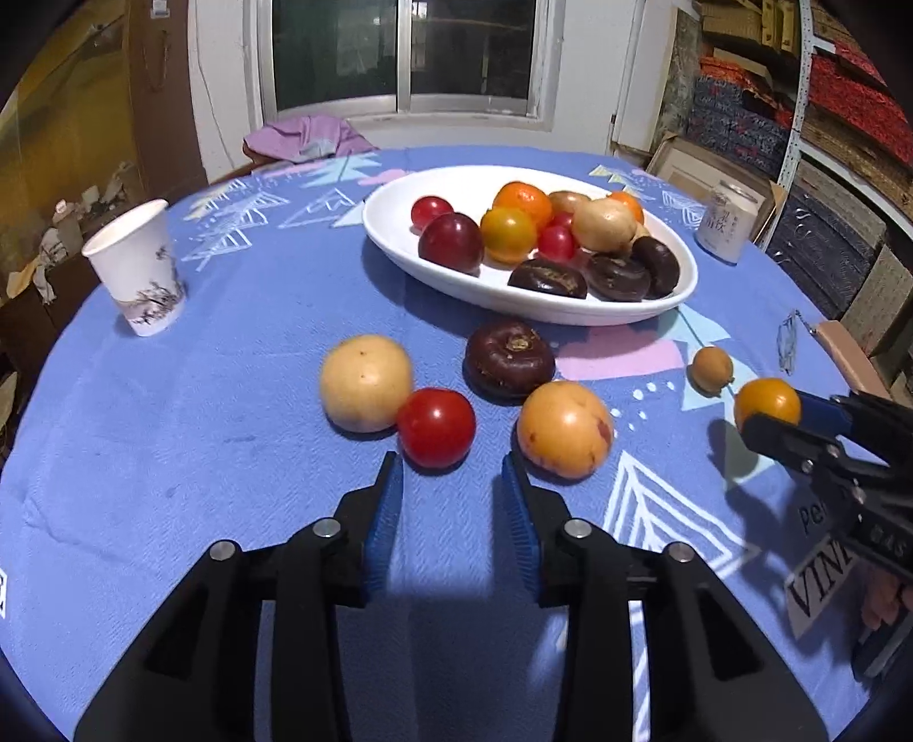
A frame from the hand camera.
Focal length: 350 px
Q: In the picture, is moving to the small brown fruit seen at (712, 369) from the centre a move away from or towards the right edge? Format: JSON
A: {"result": "towards"}
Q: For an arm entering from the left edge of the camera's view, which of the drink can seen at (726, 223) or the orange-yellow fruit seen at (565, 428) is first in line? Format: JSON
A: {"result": "the orange-yellow fruit"}
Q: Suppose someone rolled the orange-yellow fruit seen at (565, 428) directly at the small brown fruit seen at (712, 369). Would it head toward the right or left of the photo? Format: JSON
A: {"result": "right"}
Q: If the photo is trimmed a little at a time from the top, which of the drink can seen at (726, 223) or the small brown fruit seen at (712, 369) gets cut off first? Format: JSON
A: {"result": "the drink can"}
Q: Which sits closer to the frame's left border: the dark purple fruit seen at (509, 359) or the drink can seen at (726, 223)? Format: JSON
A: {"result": "the dark purple fruit"}
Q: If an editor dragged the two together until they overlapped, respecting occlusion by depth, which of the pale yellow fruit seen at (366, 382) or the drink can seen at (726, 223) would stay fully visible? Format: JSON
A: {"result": "the pale yellow fruit"}
